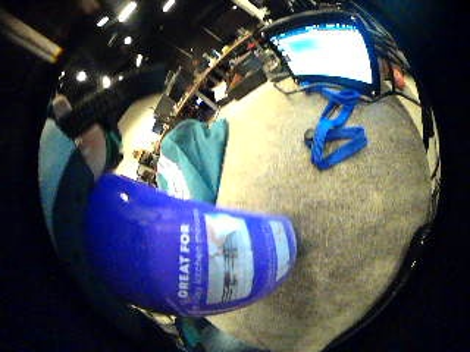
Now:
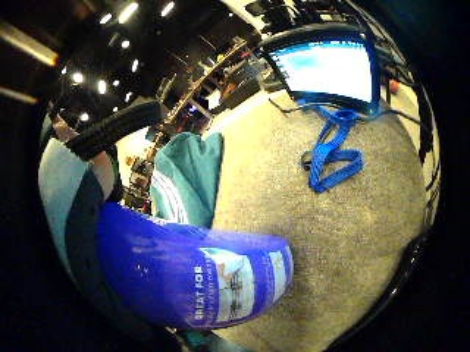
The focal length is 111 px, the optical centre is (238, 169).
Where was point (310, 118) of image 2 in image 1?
[313, 99]
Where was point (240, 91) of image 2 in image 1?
[246, 82]
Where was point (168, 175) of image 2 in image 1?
[173, 159]
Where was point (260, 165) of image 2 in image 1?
[264, 146]
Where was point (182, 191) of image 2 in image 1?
[187, 174]
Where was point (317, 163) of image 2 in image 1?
[320, 139]
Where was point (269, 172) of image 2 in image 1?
[272, 152]
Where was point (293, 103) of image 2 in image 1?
[296, 86]
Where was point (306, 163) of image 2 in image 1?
[308, 140]
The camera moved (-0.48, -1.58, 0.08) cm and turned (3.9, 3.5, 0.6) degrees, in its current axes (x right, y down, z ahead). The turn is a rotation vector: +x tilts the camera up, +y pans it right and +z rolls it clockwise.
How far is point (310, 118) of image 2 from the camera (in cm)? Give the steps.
Match in image 1: (313, 99)
Lens distortion: too large to triangulate
Estimated depth ≈ 12.0 cm
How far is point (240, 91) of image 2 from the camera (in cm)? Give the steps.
Match in image 1: (246, 82)
Lens distortion: too large to triangulate
Estimated depth ≈ 129.5 cm
